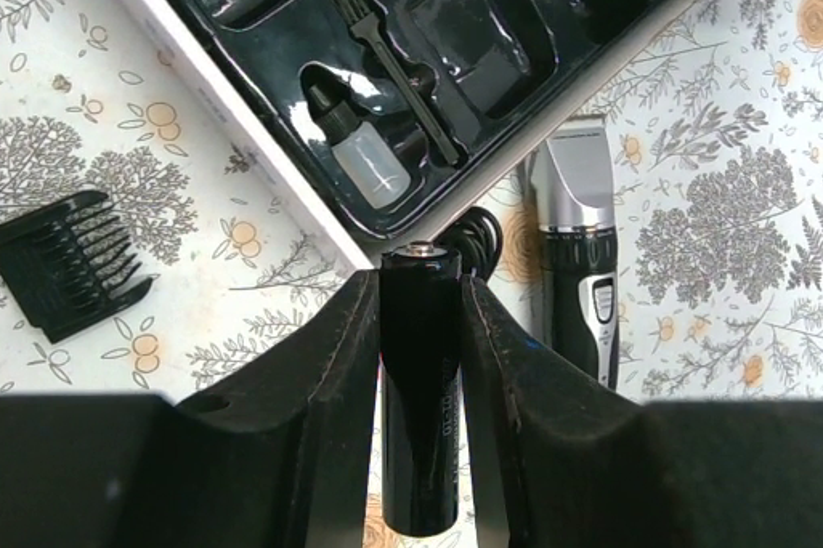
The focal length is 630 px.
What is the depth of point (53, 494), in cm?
3.1
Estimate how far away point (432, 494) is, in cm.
13.9
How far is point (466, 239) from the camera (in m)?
0.296
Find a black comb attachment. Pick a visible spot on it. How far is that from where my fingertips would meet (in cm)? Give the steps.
Where the fingertips would meet: pixel (419, 290), depth: about 14.9 cm
Black comb attachment: pixel (64, 263), depth: about 23.7 cm
Forward = object depth - fingertip depth = 23.7 - 14.9 = 8.8 cm
Right of the fingertips: about -13.6 cm
Down from the fingertips: about 0.1 cm
Distance = sqrt(forward^2 + right^2 + down^2) = sqrt(8.8^2 + (-13.6)^2 + 0.1^2) = 16.2 cm
